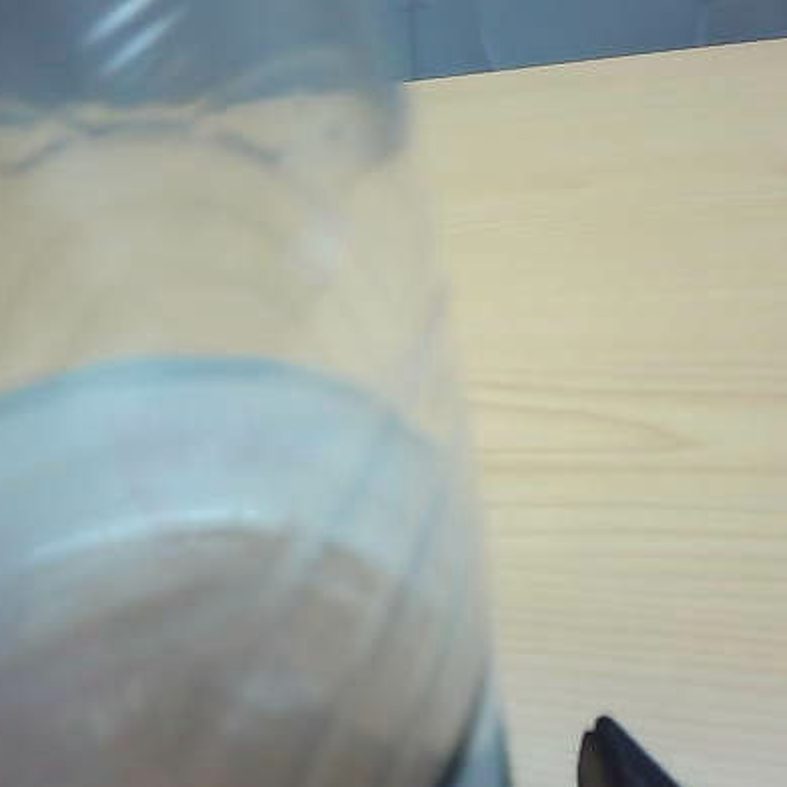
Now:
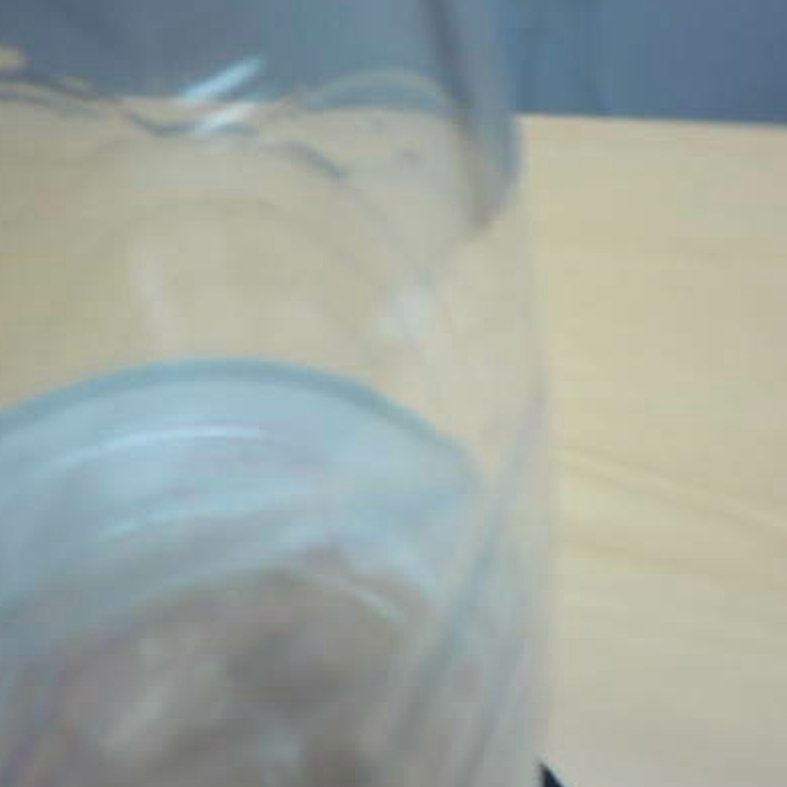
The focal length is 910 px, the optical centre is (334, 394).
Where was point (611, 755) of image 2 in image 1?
[506, 663]
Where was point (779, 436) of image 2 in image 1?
[649, 339]
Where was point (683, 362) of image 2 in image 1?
[555, 286]
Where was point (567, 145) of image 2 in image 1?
[434, 101]
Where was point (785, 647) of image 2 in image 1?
[664, 533]
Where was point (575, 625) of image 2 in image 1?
[465, 548]
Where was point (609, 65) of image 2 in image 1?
[490, 26]
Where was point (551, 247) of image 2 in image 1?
[424, 199]
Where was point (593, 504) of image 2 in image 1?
[477, 433]
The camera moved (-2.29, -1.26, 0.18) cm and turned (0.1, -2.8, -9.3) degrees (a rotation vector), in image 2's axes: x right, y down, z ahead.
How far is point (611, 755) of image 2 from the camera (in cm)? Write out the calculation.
Match in image 1: (506, 663)
Lens distortion: small
Without the rotation = (506, 663) rotated by (-0.1, 2.8, 9.3) degrees = (506, 695)
Disparity in x = 506 - 611 = -105 px
Pixels from centre = 506 - 334 = 172 px
Depth = (focal length × move right - pixels from centre × move ahead) / disparity = (910 × (-2.29) - 172 × 0.18) / (-105) = (-2083.9 - 30.96) / (-105) = -2114.86 / (-105) = 20.1 cm
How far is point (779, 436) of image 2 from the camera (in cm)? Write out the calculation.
Match in image 1: (649, 339)
Lens distortion: small
Without the rotation = (649, 339) rotated by (-0.1, 2.8, 9.3) degrees = (704, 396)
Disparity in x = 704 - 779 = -75 px
Pixels from centre = 704 - 334 = 370 px
Depth = (focal length × move right - pixels from centre × move ahead) / disparity = (910 × (-2.29) - 370 × 0.18) / (-75) = (-2083.9 - 66.6) / (-75) = -2150.5 / (-75) = 28.7 cm
